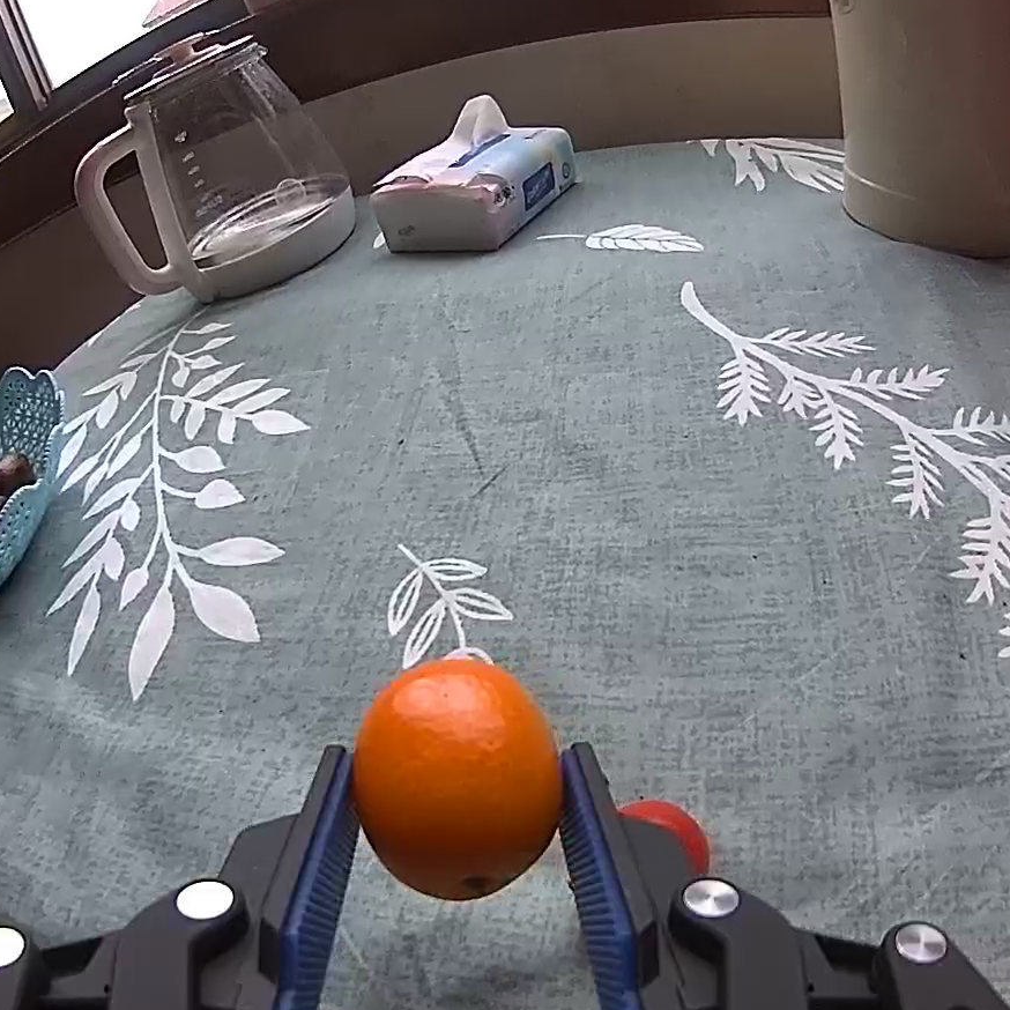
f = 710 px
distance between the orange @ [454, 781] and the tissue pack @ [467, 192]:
38.6 centimetres.
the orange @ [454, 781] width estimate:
3.3 centimetres.
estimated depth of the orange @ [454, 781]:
10.2 centimetres.
